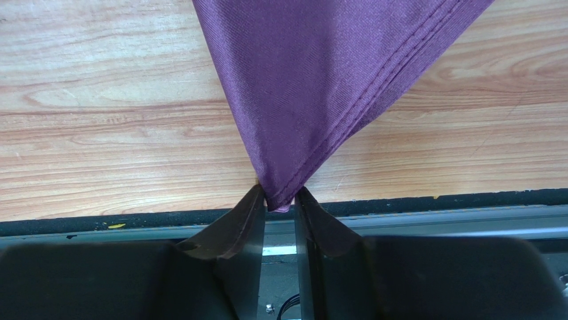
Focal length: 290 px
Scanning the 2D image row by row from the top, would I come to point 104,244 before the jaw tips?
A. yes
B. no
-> B
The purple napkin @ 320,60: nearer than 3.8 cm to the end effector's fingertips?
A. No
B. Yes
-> A
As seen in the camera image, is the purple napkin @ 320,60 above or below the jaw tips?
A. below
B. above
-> B
